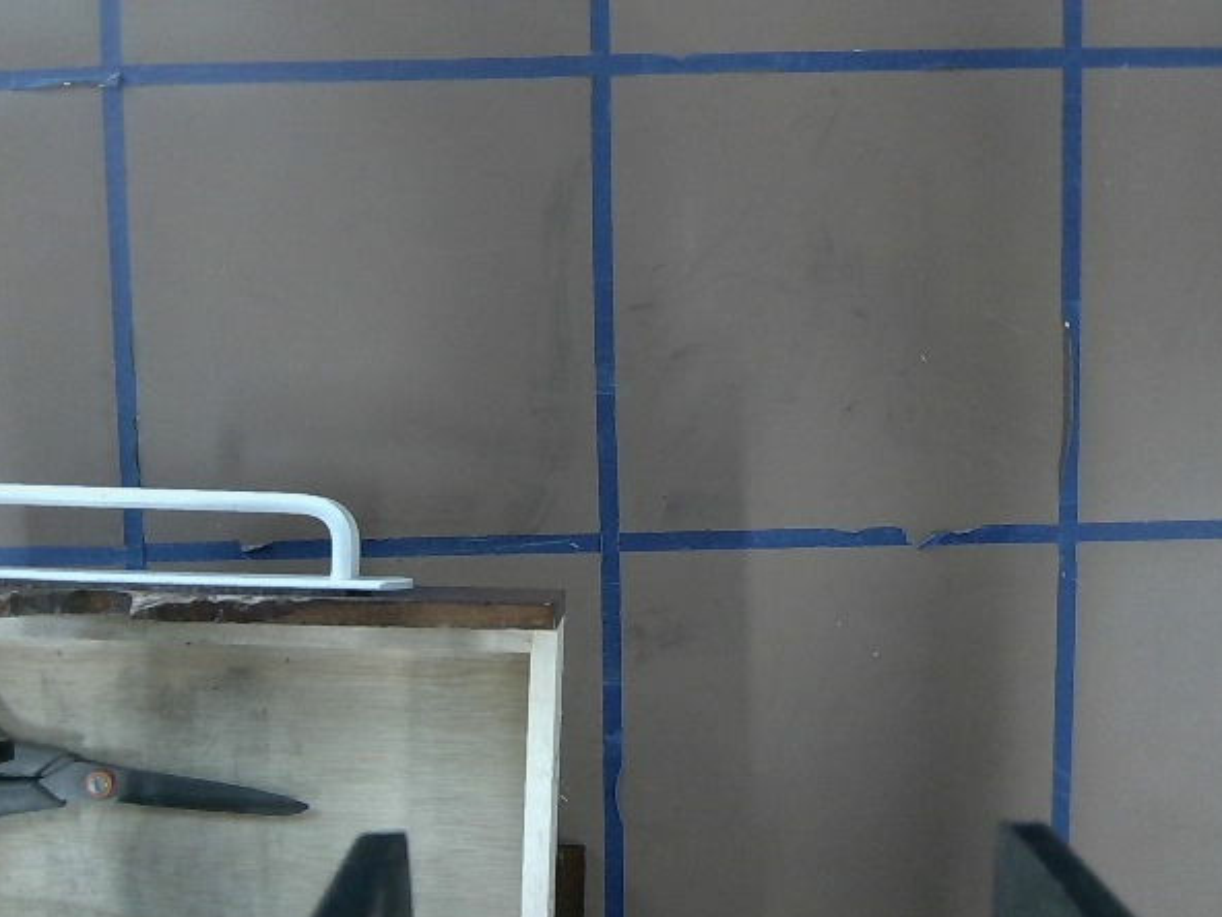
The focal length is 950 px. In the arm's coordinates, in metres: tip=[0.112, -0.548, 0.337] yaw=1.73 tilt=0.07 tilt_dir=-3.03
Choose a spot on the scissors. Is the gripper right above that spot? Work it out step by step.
Scissors: at (11, 775)
Spot straight below the gripper: (647, 592)
Offset right in the picture ≈ -0.246 m
Offset up in the picture ≈ -0.049 m
Picture right, in the arm's axes = (cos(yaw), sin(yaw)) = (cos(1.73), sin(1.73)) = (-0.159, 0.987)
Picture up, in the arm's axes = (-sin(yaw), cos(yaw)) = (-0.987, -0.159)
Move = offset right × picture right + offset up × picture up = -0.246 × (-0.159, 0.987) + (-0.049) × (-0.987, -0.159) = (0.087, -0.235) m
Goal = tip + move = (0.112, -0.548) + (0.087, -0.235) = (0.199, -0.783) m
Distance to move = √(0.087² + (-0.235)²) = 0.251 m
Lined up (within 0.02 m)? 0.251 ≥ 0.02, so no
